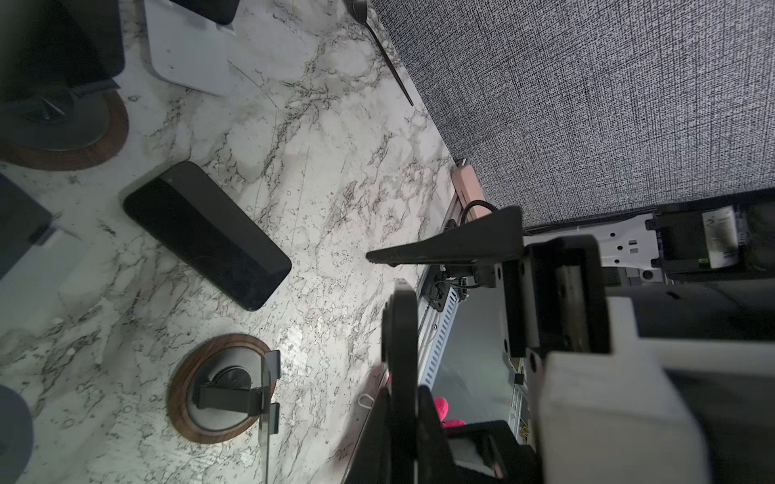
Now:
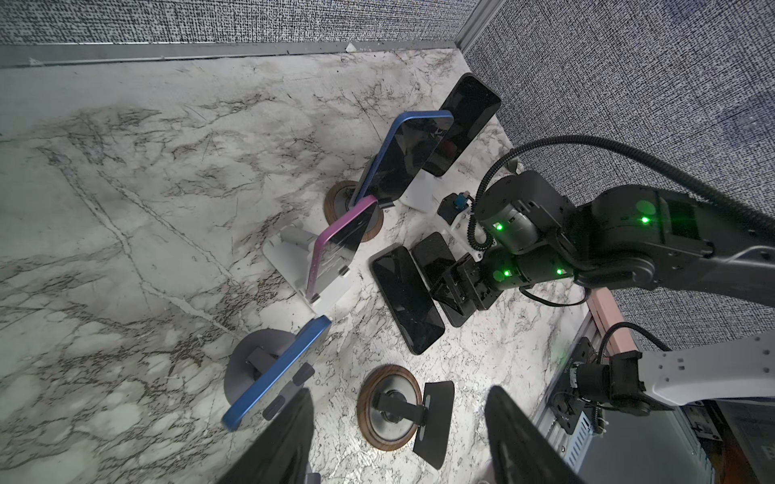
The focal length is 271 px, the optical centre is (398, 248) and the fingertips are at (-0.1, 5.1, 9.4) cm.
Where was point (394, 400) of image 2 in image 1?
[221, 392]
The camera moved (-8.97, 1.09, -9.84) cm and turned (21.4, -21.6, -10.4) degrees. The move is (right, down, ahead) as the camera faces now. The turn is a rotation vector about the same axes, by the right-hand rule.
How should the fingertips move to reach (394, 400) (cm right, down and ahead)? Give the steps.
Match in image 1: (221, 392)
Lens distortion: small
Without the rotation = (221, 392) rotated by (-21.4, 21.6, 10.4) degrees = (283, 479)
Shift in x = 283 - 394 = -111 px
Pixels from centre = 283 - 398 = -115 px
Depth = (focal length · move right - pixels from centre · move ahead) / shift = (271 · (-8.97) - (-115) · (-9.84)) / (-111) = (-2430.87 - 1131.6) / (-111) = -3562.47 / (-111) = 32.1 cm
Right of the camera ≈ -0.5 cm
Down from the camera ≈ 16.8 cm
Offset = (right, down, depth) - fingertips = (-0.5, 16.8, 32.1) - (-0.1, 5.1, 9.4) = (-0.4, 11.7, 22.7) cm
Between the fingers? no
